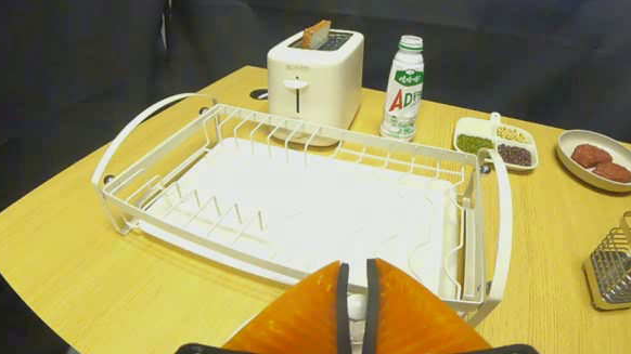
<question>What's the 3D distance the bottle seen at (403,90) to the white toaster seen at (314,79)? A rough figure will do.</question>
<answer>Close to 14 cm.</answer>
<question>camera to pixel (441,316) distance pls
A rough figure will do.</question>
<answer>Its depth is about 10 cm.</answer>
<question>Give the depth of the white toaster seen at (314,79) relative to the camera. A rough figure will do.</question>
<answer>That's 49 cm.</answer>
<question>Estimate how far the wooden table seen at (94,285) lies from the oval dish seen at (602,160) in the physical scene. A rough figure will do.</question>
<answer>Roughly 80 cm.</answer>
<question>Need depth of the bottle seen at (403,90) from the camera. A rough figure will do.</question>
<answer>I'd say 51 cm.</answer>
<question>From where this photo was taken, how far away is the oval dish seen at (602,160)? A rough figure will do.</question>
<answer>Around 50 cm.</answer>
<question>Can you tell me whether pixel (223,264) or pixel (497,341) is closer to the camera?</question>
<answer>Pixel (497,341) is closer to the camera.</answer>
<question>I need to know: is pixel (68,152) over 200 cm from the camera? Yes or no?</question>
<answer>No.</answer>
